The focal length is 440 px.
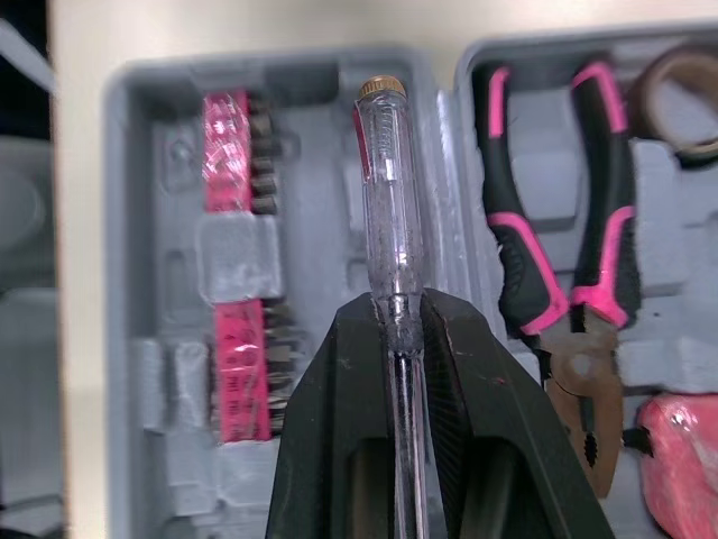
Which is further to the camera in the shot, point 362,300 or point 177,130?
point 177,130

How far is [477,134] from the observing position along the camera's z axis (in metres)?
0.16

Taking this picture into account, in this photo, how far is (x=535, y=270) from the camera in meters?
0.15

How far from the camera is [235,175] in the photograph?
15.5 cm

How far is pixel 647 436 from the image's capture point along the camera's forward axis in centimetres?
14.2

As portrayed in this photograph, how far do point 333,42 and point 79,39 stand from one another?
0.349 feet

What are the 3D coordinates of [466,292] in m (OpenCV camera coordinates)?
(0.035, 0.008, 0.148)

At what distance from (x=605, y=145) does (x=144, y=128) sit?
6.67 inches

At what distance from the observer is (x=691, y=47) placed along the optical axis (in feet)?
0.53

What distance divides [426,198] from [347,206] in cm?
3.0

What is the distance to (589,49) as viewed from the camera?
162 mm

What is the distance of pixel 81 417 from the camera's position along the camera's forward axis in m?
0.16

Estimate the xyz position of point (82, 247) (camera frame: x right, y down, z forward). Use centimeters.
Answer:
(-10.8, -0.9, 16.9)

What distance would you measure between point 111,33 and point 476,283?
17.8 centimetres

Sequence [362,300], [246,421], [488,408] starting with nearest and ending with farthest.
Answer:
[488,408], [362,300], [246,421]

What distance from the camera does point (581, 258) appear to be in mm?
153

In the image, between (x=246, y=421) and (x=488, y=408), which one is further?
(x=246, y=421)
